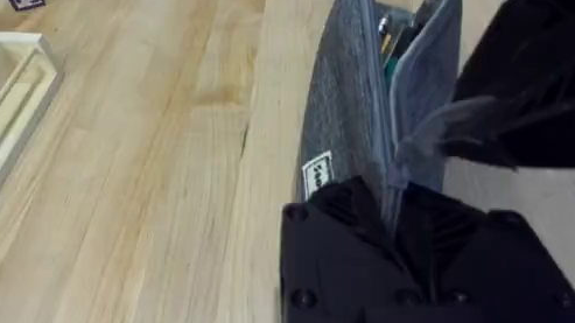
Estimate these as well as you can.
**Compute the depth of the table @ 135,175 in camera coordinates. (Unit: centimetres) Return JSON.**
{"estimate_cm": 29.1}

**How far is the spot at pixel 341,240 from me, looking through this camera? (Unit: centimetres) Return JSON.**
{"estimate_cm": 12.7}

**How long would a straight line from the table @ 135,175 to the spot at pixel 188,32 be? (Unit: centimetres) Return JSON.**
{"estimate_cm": 15.8}

